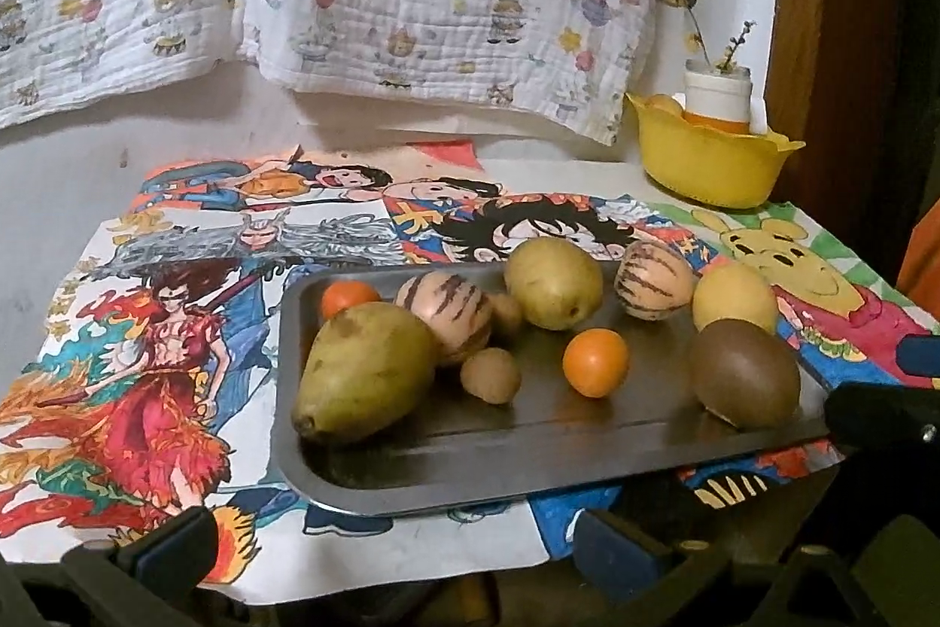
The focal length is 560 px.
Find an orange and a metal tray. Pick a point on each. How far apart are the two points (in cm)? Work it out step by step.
Orange: pixel (597, 355), depth ~ 25.9 cm
Metal tray: pixel (459, 451), depth ~ 24.7 cm
Gap in the image plane ~ 8.2 cm
Depth gap = 25.9 - 24.7 = 1.2 cm
Straight-line distance = sqrt(gap in the image plane**2 + depth gap**2) = sqrt(8.2**2 + 1.2**2) = 8.3 cm
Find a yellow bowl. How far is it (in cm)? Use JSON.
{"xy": [706, 165], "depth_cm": 50.2}
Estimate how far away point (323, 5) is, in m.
0.451
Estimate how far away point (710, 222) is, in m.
0.516
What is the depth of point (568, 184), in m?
0.570
